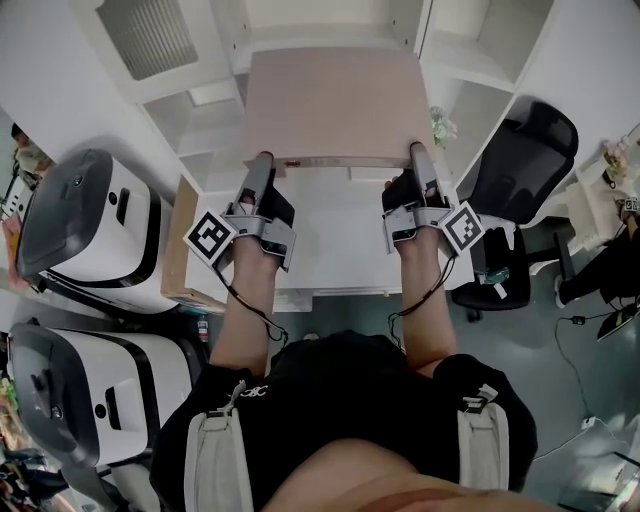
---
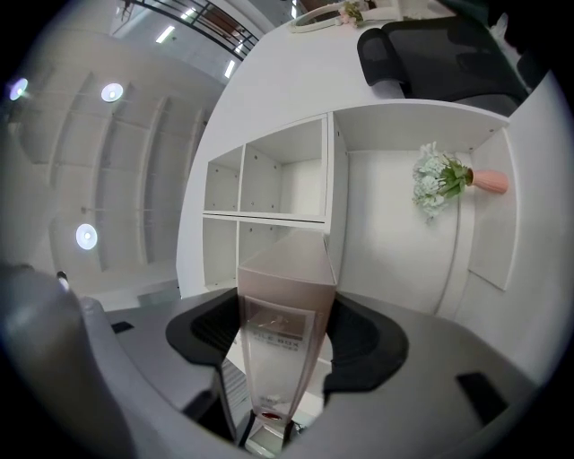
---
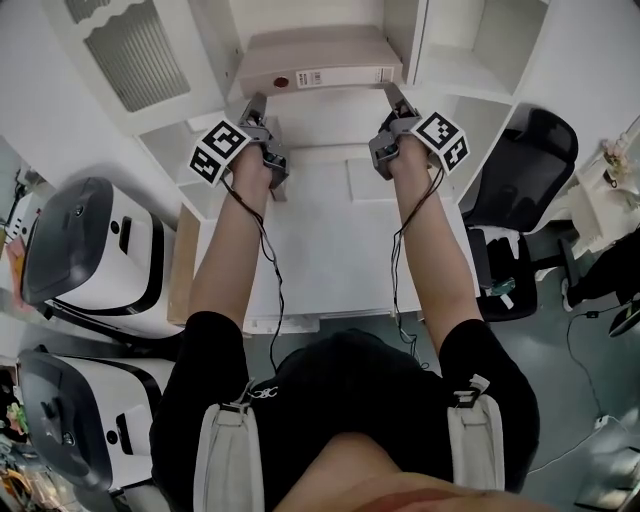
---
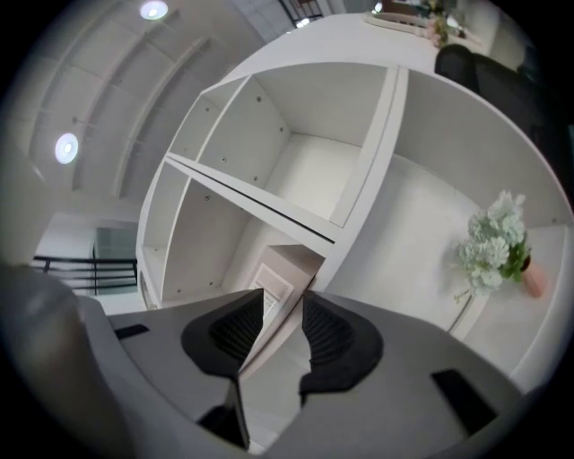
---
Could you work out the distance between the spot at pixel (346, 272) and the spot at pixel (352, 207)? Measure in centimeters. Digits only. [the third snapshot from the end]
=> 26.5
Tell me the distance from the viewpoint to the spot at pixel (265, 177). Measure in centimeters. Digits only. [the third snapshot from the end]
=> 56.6
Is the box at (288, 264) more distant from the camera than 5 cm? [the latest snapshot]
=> yes
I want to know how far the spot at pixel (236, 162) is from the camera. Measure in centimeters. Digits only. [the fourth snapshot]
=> 33.1
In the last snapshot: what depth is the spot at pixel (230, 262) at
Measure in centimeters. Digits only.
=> 50.3
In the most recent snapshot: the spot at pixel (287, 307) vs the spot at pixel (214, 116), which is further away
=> spot at pixel (214, 116)
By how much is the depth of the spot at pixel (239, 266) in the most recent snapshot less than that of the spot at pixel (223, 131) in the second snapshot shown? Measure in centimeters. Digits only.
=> 49.7
